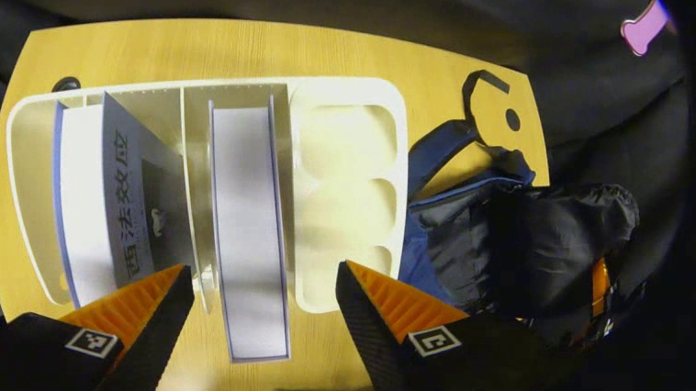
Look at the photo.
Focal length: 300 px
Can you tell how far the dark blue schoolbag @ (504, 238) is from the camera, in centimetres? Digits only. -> 41.9
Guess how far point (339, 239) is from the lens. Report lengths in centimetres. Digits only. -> 22.1
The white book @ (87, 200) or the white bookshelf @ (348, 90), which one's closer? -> white book
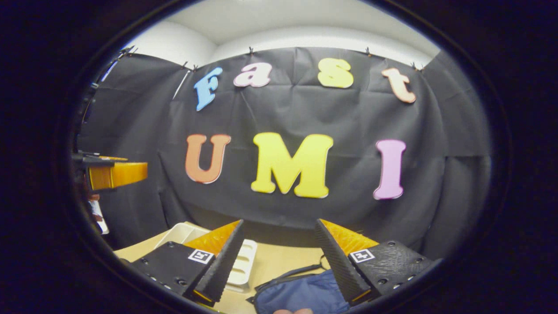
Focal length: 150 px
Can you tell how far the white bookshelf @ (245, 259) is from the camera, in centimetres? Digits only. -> 34.8
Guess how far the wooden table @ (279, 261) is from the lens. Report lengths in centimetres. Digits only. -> 52.5
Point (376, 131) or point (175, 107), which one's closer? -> point (376, 131)
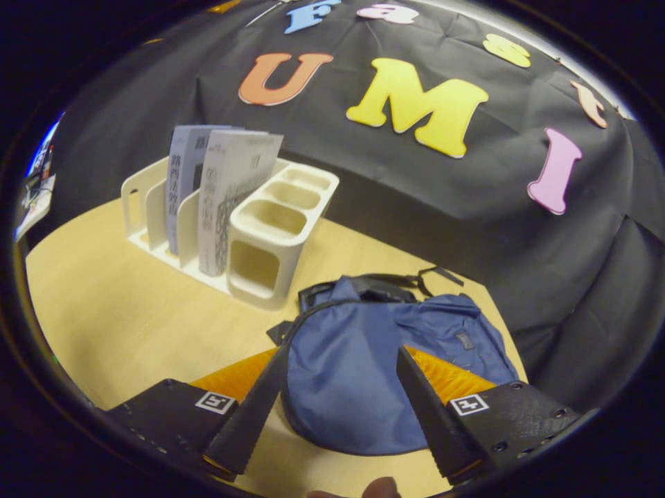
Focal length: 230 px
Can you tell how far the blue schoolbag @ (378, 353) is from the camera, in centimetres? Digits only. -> 27.0
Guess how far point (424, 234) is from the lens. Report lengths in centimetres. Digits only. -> 67.4
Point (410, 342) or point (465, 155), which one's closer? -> point (410, 342)
